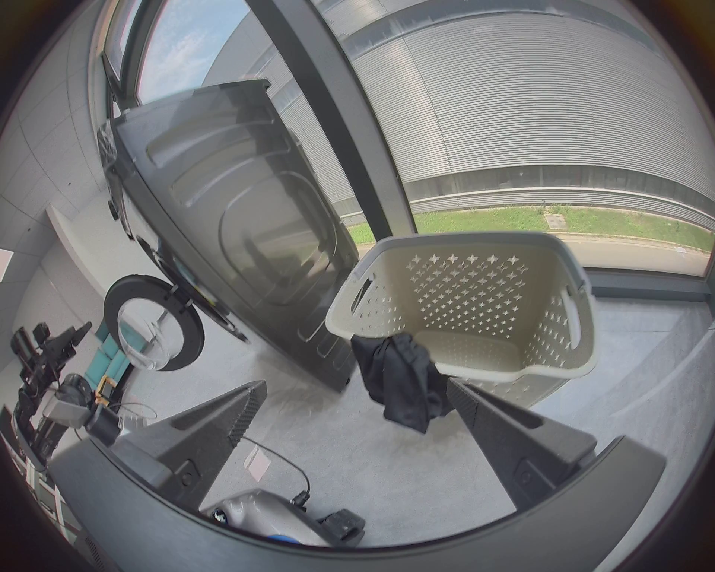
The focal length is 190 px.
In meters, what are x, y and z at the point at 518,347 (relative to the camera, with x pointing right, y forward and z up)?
(0.431, 0.406, -0.167)

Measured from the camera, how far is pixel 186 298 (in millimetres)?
562

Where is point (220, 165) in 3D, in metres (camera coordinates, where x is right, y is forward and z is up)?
(-0.261, 0.286, 0.227)

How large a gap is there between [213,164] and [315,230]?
0.288 meters

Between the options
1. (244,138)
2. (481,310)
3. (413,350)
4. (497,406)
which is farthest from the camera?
(481,310)

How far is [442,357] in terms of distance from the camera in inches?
20.02

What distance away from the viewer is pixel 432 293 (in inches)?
18.03

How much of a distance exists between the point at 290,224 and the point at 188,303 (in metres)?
0.517

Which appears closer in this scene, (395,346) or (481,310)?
(395,346)

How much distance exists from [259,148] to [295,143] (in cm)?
11.0

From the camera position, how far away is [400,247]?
408 mm

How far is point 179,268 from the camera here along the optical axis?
25.2cm

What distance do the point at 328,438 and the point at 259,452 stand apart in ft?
1.104

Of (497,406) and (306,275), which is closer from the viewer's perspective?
(497,406)

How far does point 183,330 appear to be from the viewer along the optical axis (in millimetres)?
569

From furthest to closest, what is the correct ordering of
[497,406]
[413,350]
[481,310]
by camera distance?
[481,310] → [413,350] → [497,406]

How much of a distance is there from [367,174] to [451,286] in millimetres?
340

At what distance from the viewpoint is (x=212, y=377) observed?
94.7 cm

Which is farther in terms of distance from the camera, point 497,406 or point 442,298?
point 442,298

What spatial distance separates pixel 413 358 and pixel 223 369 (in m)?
1.197

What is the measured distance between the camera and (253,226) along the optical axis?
35.5cm

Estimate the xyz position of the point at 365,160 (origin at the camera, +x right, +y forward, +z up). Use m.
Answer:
(0.021, 0.436, 0.311)

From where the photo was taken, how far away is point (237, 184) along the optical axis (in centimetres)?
31.9
